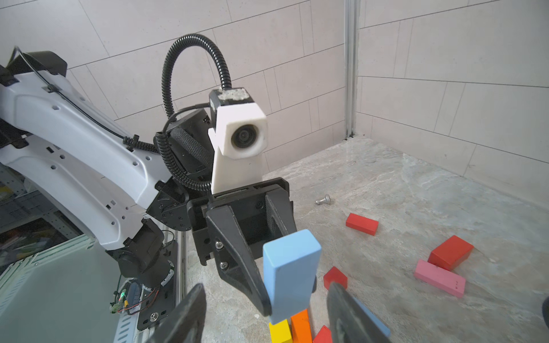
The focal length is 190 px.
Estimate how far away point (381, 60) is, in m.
0.59
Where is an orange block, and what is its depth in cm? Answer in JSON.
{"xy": [304, 330], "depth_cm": 30.4}
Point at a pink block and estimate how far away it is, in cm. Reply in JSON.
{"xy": [437, 276], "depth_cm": 31.7}
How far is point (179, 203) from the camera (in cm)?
26.4
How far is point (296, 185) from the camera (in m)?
0.62
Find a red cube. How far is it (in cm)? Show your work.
Pixel: (334, 275)
Edge pixels: (323, 278), (347, 277)
Size in pixels = √((347 - 323)² + (278 - 277)²) = 24 px
Actual size ≈ 4.0 cm
Distance = focal length · actual size / size in pixels = 190 · 4.0 / 24 = 31.7 cm
